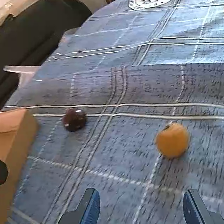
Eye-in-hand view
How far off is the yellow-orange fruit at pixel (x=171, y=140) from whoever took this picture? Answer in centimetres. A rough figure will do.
16 cm
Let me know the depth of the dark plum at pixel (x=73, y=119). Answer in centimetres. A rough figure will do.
23 cm
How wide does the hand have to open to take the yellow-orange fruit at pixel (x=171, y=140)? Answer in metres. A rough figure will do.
0.03 m
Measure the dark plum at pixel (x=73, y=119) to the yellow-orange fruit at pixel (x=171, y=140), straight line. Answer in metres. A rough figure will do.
0.12 m
